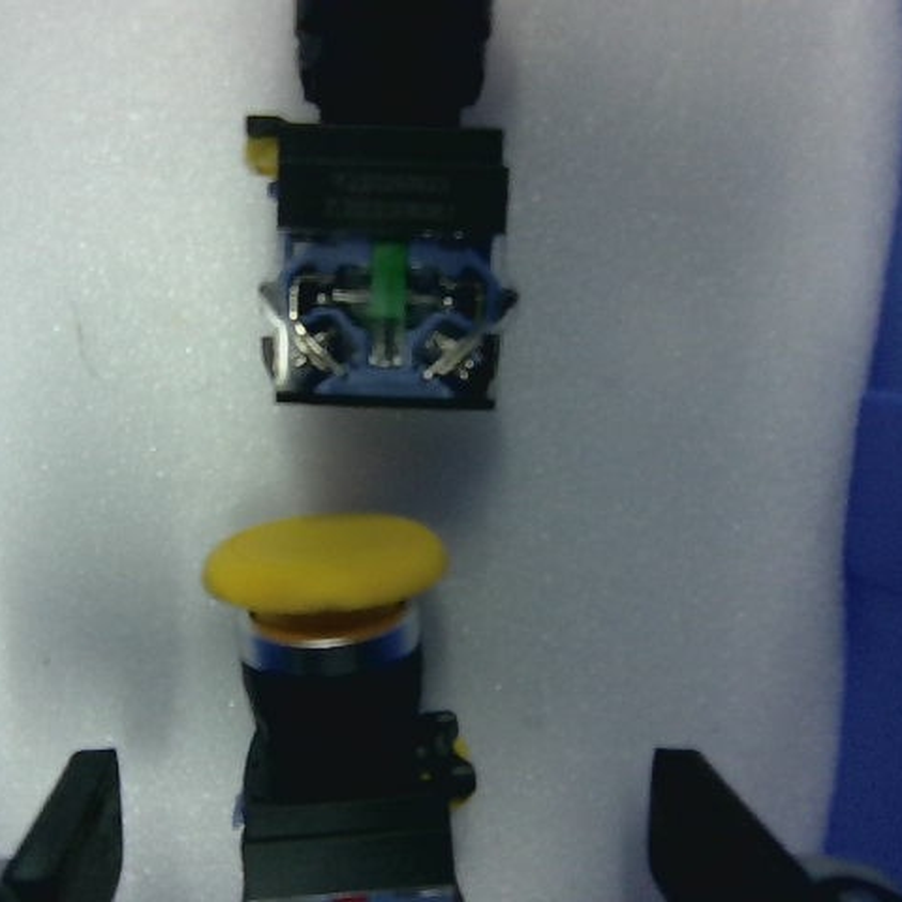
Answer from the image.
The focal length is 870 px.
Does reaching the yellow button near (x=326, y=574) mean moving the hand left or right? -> left
